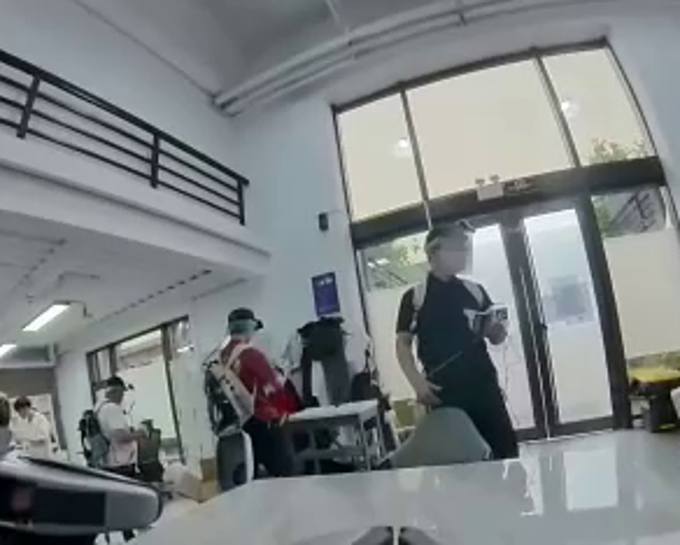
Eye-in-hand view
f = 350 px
Tell me the distance from the camera to point (x=501, y=231). [meters] Answer in JSON.
Answer: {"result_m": 3.64}
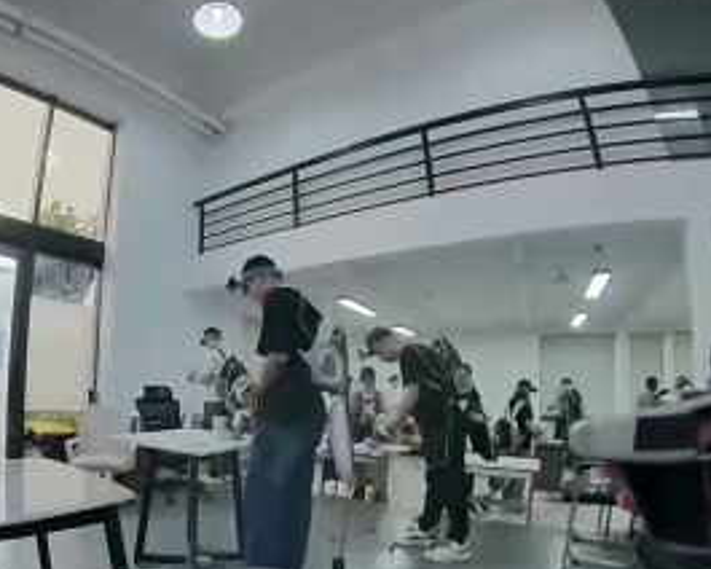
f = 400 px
Tell me the distance from the camera to point (x=87, y=173). [meters] Answer in JSON.
Answer: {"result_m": 4.41}
